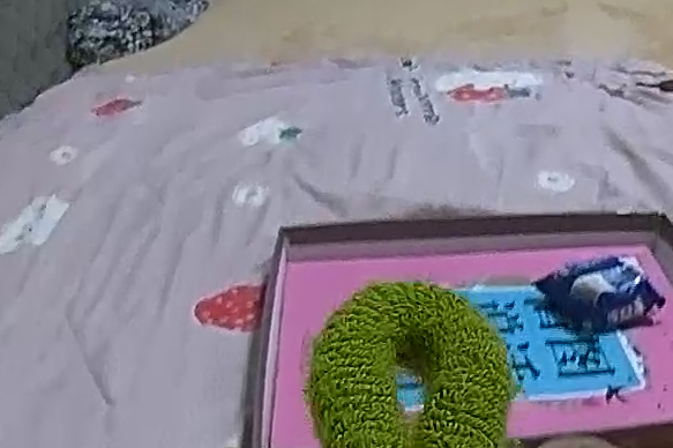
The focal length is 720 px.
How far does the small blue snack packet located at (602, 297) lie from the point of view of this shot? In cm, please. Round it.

Estimated at 46 cm.

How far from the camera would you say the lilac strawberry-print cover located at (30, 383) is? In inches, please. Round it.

Roughly 16 in.

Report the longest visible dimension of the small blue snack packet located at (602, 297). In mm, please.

That's around 77 mm.

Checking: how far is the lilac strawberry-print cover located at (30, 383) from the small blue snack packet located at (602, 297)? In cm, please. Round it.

Best guess: 38 cm.

